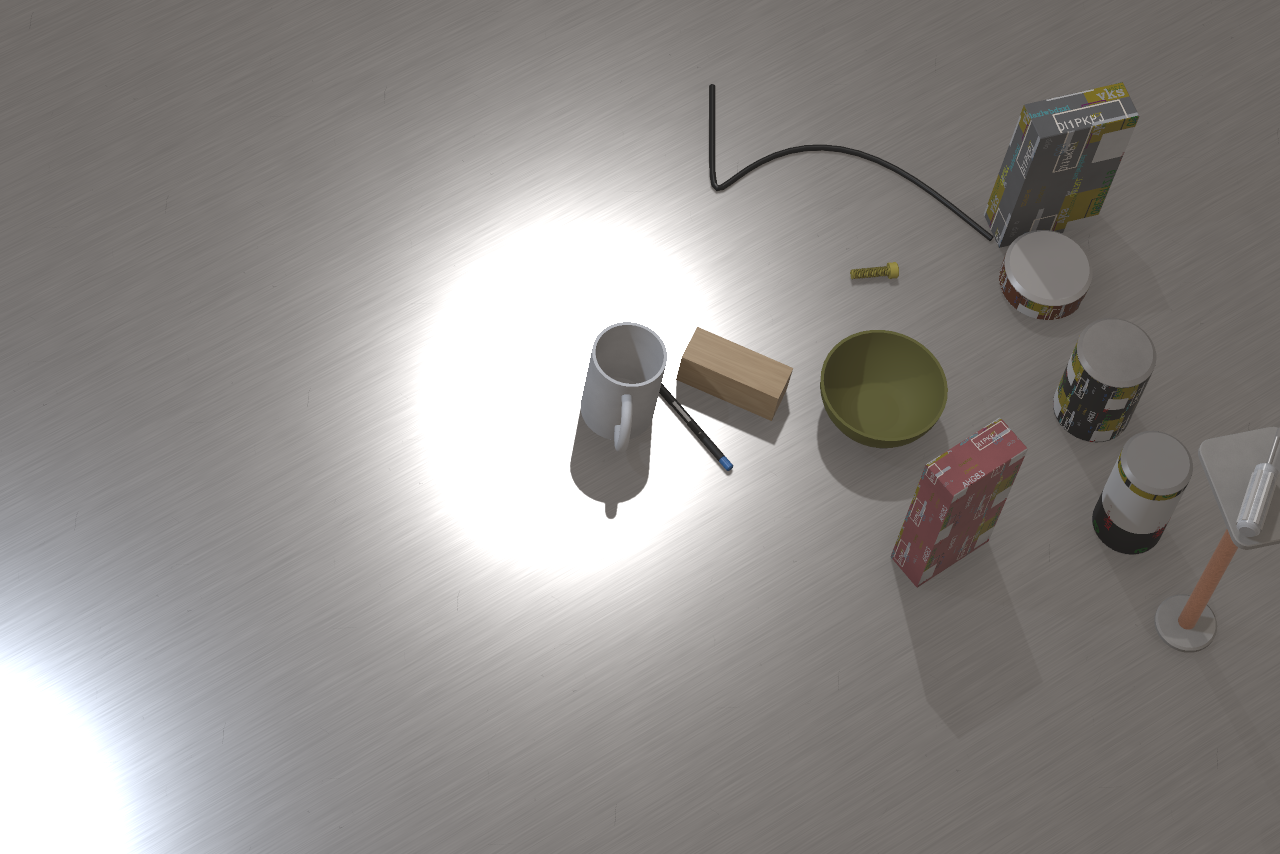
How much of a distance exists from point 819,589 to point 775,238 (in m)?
0.376

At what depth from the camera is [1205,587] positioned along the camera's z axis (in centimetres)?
328.9

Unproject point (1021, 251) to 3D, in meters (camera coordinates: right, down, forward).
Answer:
(0.362, -0.166, 3.510)

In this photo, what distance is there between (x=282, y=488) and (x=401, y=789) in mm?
312

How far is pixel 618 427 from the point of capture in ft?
11.050

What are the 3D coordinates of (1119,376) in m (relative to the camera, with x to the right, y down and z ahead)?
(0.435, -0.046, 3.363)

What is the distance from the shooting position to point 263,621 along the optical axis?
10.688 ft

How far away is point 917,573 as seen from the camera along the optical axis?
3.338 metres

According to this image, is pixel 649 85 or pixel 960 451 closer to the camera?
pixel 960 451

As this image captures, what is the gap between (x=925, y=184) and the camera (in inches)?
140.59

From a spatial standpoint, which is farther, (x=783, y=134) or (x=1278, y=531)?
(x=783, y=134)

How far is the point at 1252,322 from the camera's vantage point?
3.544 m

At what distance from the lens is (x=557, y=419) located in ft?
11.145

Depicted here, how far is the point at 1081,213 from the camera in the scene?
354.7cm

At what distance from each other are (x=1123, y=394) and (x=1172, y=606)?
0.198 metres

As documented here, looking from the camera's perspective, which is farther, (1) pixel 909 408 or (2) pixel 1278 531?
(1) pixel 909 408

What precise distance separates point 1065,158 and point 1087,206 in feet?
0.362
